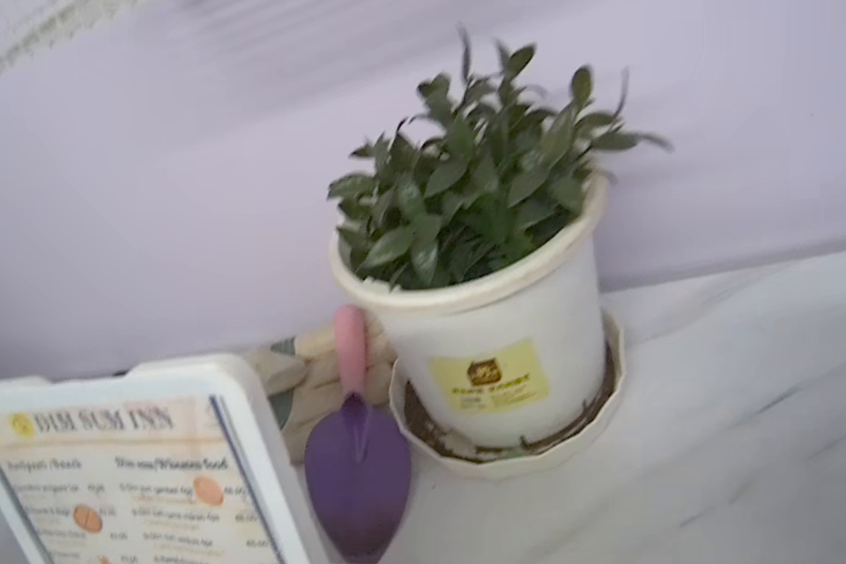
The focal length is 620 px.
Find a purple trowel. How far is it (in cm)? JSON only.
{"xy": [359, 455], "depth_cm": 41.5}
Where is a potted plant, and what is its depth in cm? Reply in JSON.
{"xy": [464, 257], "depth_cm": 31.4}
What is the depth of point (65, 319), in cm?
67.7
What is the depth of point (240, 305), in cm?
60.8
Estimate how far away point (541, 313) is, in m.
0.336
